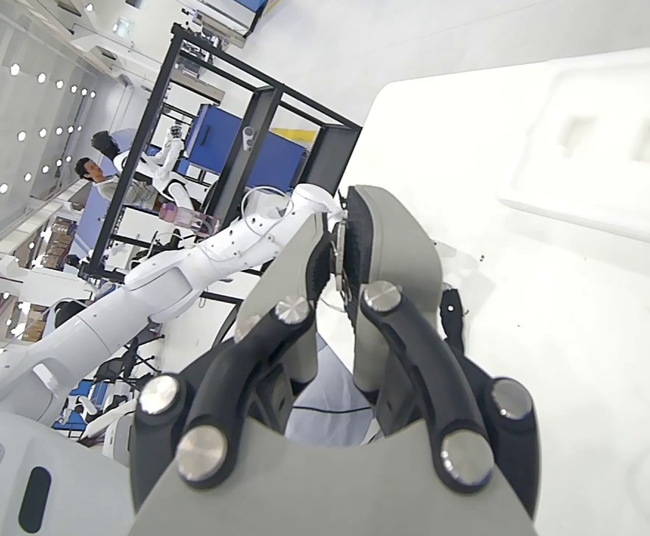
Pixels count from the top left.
What's the distance to point (536, 352) from the camera position? Answer: approximately 0.414 meters
What's the distance to point (135, 108) from the camera position? Answer: approximately 5.656 meters
What's the distance to point (297, 413) from the camera position? Answer: approximately 0.876 meters
